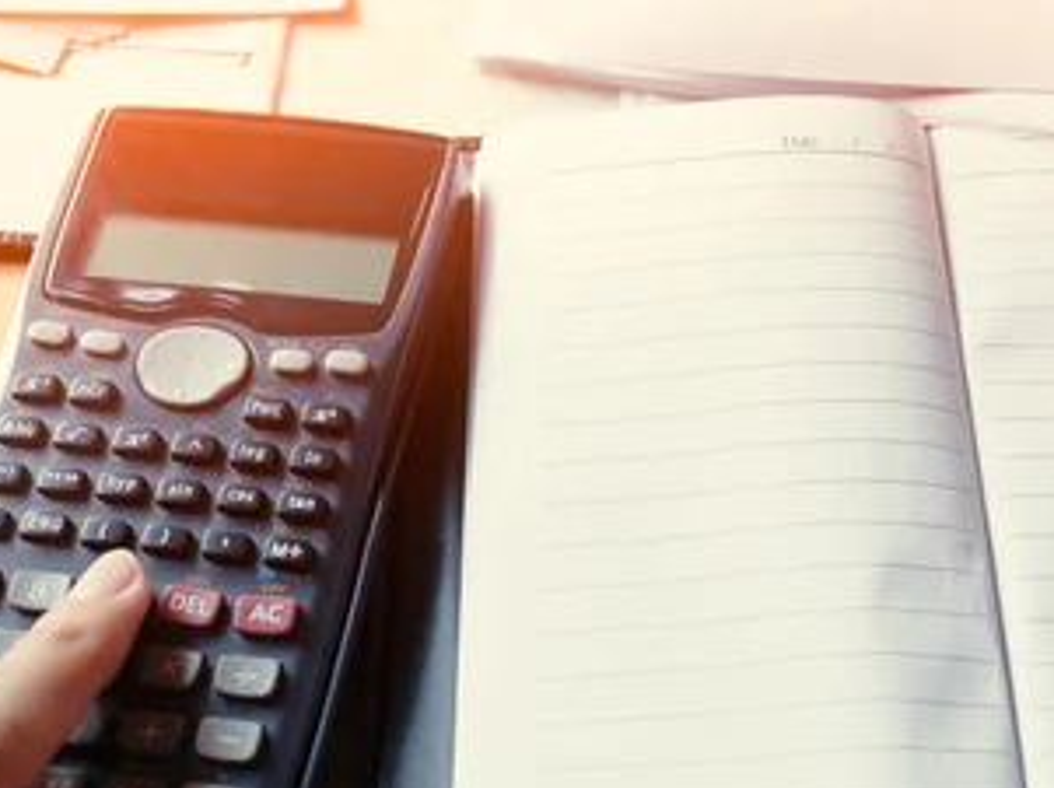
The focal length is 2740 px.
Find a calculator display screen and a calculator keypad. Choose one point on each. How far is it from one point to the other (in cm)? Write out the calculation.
Calculator display screen: at (246, 222), depth ~ 52.2 cm
Calculator keypad: at (190, 541), depth ~ 47.7 cm
Difference across the image ~ 5.5 cm
Depth difference = 52.2 - 47.7 = 4.5 cm
Straight-line distance = sqrt(difference across the image**2 + depth difference**2) = sqrt(5.5**2 + 4.5**2) = 7.1 cm
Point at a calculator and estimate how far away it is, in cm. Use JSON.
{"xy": [197, 460], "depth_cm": 48.7}
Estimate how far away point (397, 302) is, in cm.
51.1
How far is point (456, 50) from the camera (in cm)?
58.0
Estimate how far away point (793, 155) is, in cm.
53.6
